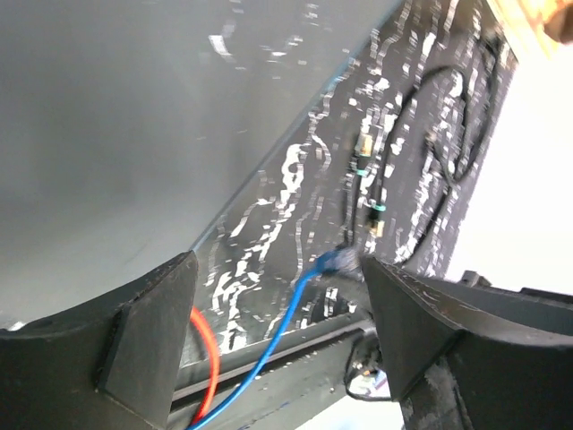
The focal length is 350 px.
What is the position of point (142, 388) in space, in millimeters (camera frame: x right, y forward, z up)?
(-38, 90, -44)

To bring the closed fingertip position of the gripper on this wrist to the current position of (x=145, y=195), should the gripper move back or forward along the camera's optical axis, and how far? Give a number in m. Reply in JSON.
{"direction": "forward", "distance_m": 0.029}

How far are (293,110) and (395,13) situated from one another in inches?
8.16

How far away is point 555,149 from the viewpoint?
674mm

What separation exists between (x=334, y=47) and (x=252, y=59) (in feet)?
0.24

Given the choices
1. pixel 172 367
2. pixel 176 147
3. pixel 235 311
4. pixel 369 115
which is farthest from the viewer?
pixel 369 115

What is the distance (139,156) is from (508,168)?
772 millimetres

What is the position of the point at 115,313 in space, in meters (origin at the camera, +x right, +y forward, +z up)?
(-0.040, 0.080, -0.022)

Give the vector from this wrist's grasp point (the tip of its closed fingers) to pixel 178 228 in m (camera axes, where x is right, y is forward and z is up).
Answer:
(-0.060, 0.049, 0.013)

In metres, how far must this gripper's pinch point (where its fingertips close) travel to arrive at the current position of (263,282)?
0.19

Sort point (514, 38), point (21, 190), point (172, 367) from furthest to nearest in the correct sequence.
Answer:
point (514, 38) > point (21, 190) > point (172, 367)

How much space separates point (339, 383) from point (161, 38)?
0.51 meters

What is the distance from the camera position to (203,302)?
28.7 centimetres

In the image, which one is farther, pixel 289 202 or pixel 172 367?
pixel 289 202

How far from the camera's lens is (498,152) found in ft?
2.41

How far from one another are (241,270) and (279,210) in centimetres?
6.4

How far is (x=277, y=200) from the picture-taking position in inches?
12.27

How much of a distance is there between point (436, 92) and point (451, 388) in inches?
18.62

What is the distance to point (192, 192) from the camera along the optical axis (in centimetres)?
19.7

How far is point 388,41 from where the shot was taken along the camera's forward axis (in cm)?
35.6

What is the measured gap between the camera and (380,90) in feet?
1.23

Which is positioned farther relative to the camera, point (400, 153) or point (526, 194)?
point (526, 194)

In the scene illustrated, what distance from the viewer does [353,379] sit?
535 millimetres

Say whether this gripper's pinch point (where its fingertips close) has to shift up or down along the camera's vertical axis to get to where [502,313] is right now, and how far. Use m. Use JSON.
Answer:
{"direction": "down", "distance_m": 0.023}

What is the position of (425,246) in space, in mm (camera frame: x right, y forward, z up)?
(245, 620, -51)

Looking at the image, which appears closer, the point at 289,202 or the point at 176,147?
the point at 176,147

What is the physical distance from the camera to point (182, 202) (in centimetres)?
19.5
